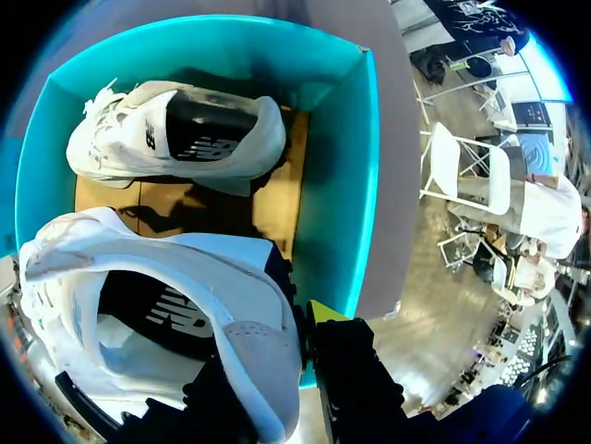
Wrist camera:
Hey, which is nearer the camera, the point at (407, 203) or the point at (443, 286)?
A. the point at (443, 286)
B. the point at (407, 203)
B
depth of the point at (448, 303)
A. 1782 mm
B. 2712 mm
A
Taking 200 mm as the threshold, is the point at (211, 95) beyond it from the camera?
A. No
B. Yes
A
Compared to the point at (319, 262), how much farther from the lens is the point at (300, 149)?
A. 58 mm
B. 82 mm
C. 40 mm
A
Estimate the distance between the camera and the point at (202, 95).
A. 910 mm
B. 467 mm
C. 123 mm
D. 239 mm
C
